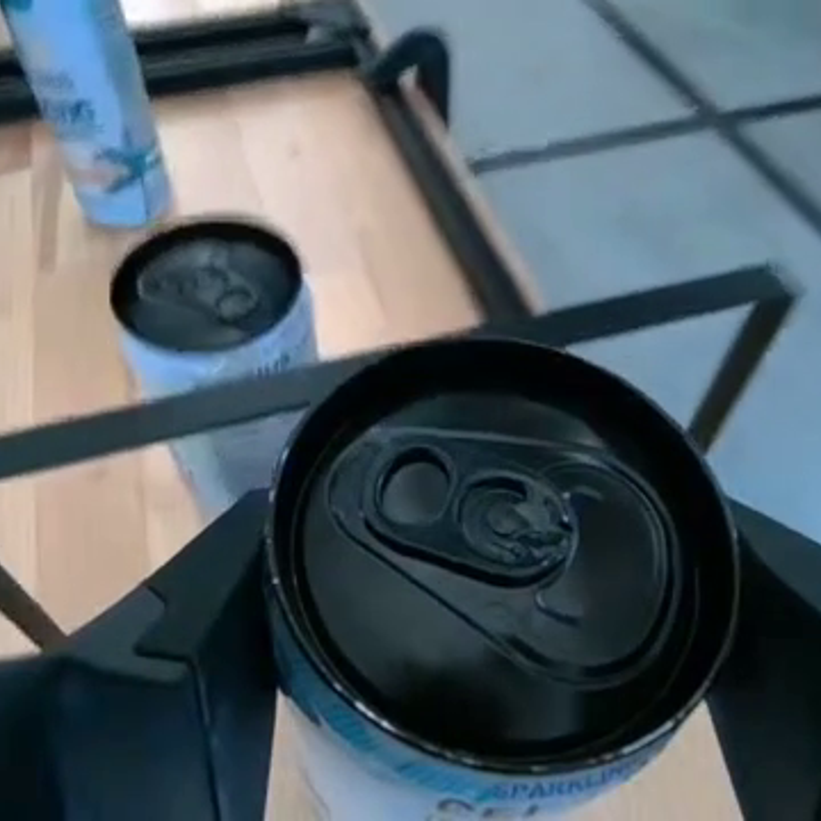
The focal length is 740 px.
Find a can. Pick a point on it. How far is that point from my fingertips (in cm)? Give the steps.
Where the fingertips would meet: at (469, 532), depth: about 10.9 cm
Can: at (69, 33), depth: about 35.9 cm
Ahead = object depth - fingertip depth = 35.9 - 10.9 = 25.0 cm
Right of the fingertips: about -17.1 cm
Down from the fingertips: about -20.0 cm
Straight-line distance = sqrt(ahead^2 + right^2 + down^2) = sqrt(25.0^2 + (-17.1)^2 + (-20.0)^2) = 36.3 cm
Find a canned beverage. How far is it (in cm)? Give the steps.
Location: (505, 562)
Edge pixels: (268, 583), (738, 574)
Span in pixels = sqrt((738 - 268)^2 + (583 - 574)^2) = 470 px
Physical span: about 5.4 cm
Depth = focal length * physical span / span in pixels = 740 * 5.4 / 470 = 8.5 cm
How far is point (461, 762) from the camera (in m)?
0.073
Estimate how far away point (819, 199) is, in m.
1.773
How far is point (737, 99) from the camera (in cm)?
202.9
